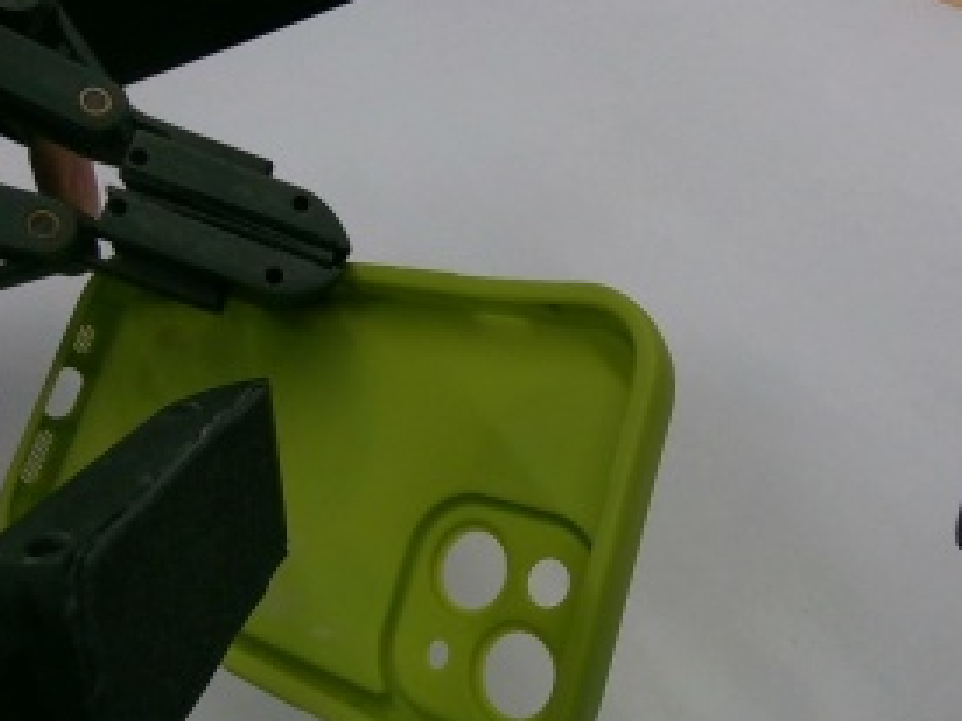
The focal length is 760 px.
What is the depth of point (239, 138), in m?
0.410
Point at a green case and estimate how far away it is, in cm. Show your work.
Pixel: (477, 390)
Edge pixels: (277, 693), (384, 268)
Size in pixels = sqrt((384 - 277)**2 + (693 - 268)**2) = 438 px
True size ~ 7.4 cm
Depth = focal length * true size / size in pixels = 760 * 7.4 / 438 = 12.8 cm
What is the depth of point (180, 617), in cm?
7.0
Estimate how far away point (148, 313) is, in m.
0.176
